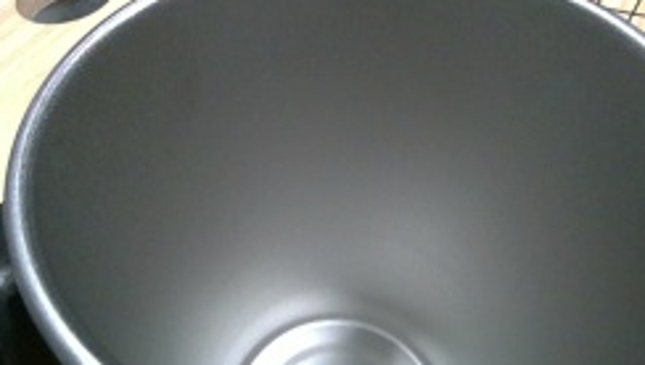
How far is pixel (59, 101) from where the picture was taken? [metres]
0.071 metres
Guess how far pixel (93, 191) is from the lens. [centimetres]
7.9 centimetres
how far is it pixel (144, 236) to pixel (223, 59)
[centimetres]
3.2 centimetres
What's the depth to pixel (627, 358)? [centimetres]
7.4 centimetres
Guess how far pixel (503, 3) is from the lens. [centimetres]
9.0 centimetres
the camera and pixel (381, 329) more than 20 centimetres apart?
No
